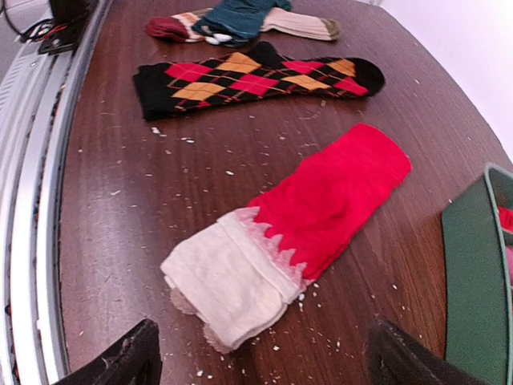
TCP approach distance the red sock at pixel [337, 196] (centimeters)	14.7
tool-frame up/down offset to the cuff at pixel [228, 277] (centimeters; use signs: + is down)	3.6
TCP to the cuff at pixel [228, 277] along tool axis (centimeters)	7.5
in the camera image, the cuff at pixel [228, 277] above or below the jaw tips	above
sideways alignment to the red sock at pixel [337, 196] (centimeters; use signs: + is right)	6.5
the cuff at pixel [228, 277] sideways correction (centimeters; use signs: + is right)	-2.3
